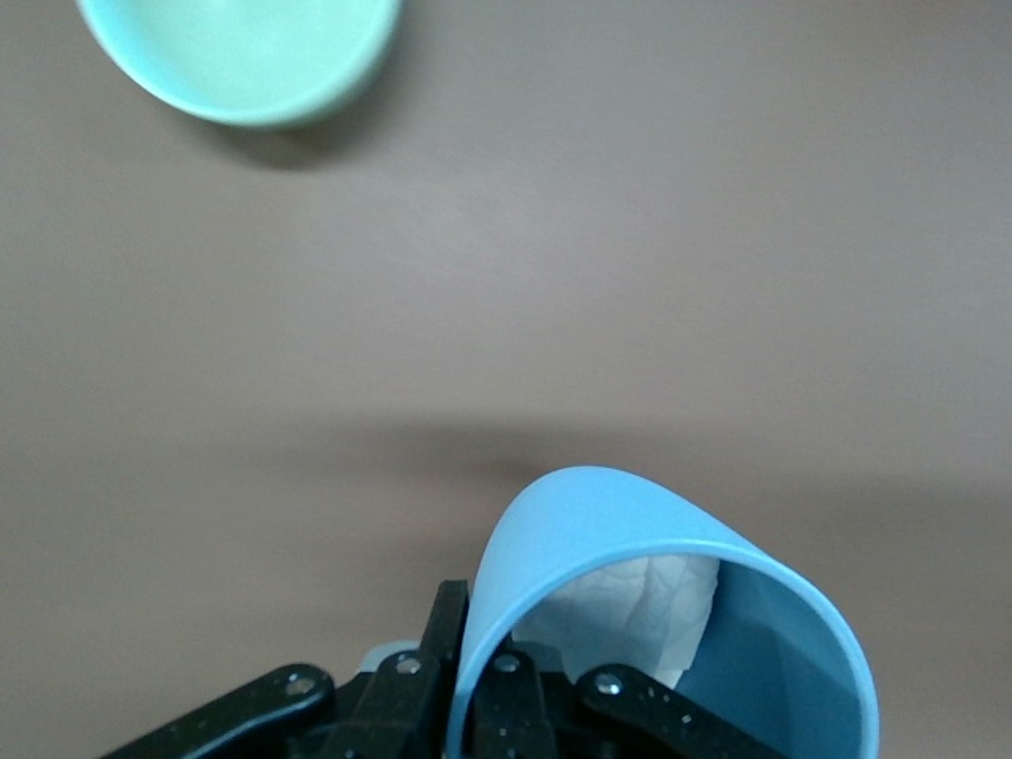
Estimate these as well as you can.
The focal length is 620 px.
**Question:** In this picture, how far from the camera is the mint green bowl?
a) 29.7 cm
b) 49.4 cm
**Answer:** a

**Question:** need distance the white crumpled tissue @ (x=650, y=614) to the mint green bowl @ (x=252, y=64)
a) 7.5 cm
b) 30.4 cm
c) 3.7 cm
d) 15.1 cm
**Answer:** b

